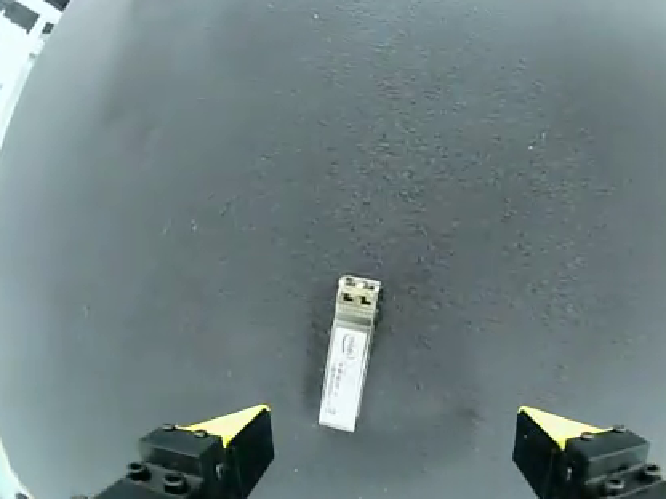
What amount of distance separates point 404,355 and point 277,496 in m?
0.09

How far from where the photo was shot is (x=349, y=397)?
10.9 centimetres

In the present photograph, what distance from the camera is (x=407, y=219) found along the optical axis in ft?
0.39

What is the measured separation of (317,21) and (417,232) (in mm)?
117

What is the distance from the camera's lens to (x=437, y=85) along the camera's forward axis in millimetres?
122

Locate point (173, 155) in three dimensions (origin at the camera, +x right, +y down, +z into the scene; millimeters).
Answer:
(-79, -47, 149)

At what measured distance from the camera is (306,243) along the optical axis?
127 mm

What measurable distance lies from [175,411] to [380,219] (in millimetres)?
127

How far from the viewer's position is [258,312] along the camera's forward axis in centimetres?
12.8

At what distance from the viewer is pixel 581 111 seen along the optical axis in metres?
0.11

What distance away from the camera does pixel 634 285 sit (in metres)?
0.09

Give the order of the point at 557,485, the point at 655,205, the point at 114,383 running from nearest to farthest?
1. the point at 557,485
2. the point at 655,205
3. the point at 114,383

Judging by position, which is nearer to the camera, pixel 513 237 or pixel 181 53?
pixel 513 237

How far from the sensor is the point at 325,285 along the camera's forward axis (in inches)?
4.84

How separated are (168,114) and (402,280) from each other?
146 millimetres

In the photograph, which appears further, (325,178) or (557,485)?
(325,178)

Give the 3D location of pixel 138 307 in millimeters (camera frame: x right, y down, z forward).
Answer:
(-97, 25, 145)

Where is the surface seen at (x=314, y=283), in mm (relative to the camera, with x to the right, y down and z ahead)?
(-7, 13, 124)

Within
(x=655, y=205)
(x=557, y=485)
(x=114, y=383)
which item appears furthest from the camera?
(x=114, y=383)

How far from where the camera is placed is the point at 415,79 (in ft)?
0.41

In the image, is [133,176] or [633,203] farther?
[133,176]

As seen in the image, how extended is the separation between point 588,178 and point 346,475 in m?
0.15

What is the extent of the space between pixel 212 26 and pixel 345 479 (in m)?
0.24
